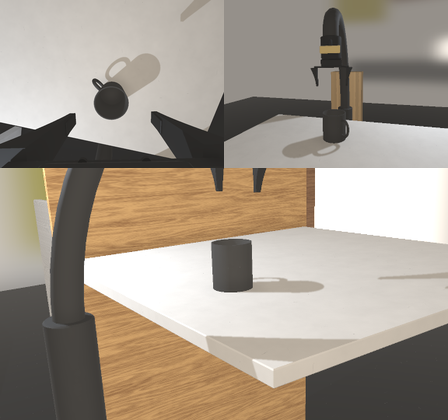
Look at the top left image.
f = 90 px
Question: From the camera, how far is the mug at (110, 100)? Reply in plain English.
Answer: The distance from the camera to the mug at (110, 100) is 336 millimetres.

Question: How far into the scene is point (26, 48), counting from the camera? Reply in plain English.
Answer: In this image, the depth of point (26, 48) is roughly 318 millimetres.

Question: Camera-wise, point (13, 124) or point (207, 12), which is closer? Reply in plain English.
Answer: Of point (13, 124) and point (207, 12), the camera is closer to point (207, 12).

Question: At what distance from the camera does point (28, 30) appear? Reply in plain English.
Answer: From the lens, point (28, 30) is about 309 millimetres away.

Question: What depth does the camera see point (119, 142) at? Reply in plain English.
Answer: Seen from the camera, point (119, 142) lies at a depth of 365 millimetres.

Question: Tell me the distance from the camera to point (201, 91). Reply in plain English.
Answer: The camera's distance to point (201, 91) comes out to 329 millimetres.

